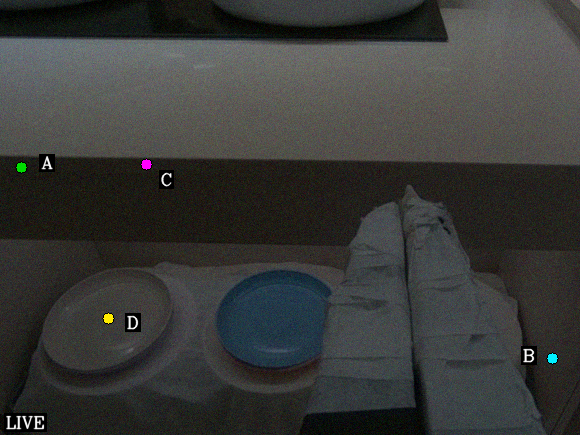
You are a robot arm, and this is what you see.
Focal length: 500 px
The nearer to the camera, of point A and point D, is point A.
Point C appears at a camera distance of 41.5 centimeters.
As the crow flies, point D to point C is 46.6 centimeters.
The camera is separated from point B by 58.8 centimeters.
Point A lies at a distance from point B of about 61.6 centimeters.
